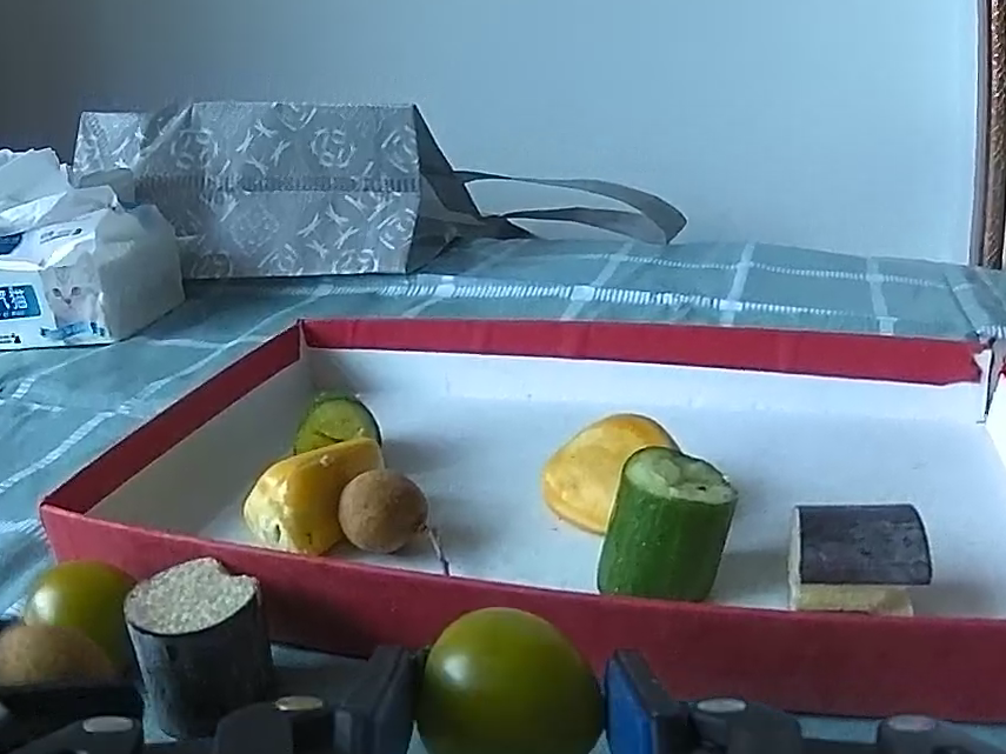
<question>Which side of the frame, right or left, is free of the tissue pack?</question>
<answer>right</answer>
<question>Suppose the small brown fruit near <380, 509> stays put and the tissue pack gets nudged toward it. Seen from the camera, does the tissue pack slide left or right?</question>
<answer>right</answer>
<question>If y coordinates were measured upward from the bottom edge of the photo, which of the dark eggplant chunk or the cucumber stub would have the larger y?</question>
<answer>the cucumber stub</answer>
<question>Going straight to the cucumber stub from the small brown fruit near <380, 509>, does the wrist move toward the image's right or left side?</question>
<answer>right</answer>
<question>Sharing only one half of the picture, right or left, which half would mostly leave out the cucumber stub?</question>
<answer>left</answer>
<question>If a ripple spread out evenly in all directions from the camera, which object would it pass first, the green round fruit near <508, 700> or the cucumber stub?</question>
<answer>the green round fruit</answer>
